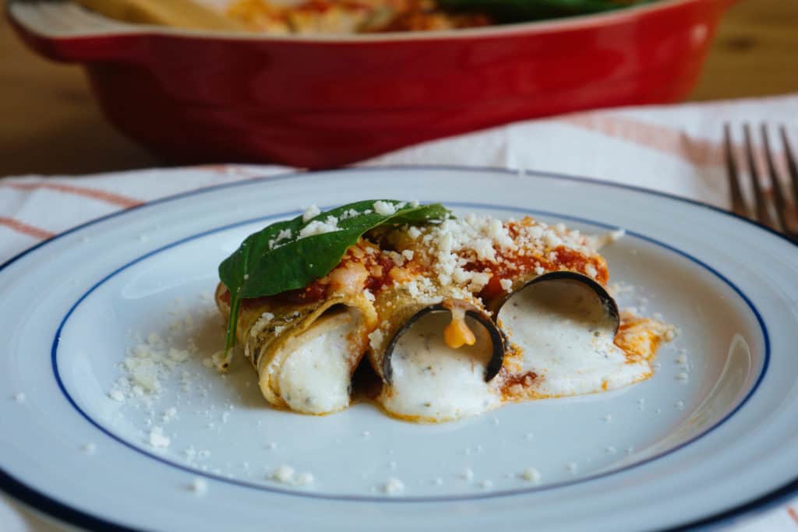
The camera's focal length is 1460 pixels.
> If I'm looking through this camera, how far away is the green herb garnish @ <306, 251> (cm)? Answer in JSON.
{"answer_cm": 41.0}
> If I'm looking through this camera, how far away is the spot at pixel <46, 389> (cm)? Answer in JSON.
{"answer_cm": 39.7}
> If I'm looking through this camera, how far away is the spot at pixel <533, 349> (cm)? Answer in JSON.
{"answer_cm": 43.0}
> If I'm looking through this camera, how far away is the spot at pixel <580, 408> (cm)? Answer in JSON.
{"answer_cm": 41.0}
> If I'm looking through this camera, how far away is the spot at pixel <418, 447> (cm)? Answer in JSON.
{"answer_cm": 39.5}
